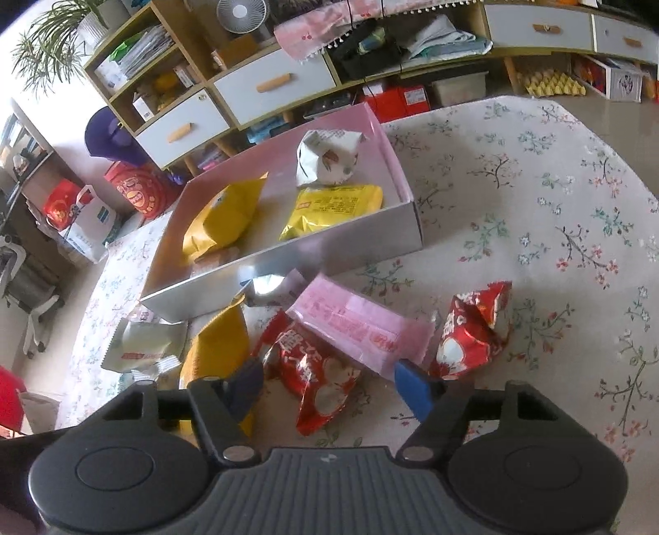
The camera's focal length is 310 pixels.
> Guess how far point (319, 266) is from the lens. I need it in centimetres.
22.2
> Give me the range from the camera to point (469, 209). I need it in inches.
8.7
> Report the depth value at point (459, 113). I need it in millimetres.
301
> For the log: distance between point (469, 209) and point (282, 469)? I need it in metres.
0.230
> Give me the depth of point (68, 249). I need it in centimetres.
134.6
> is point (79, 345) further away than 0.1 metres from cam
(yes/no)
Yes
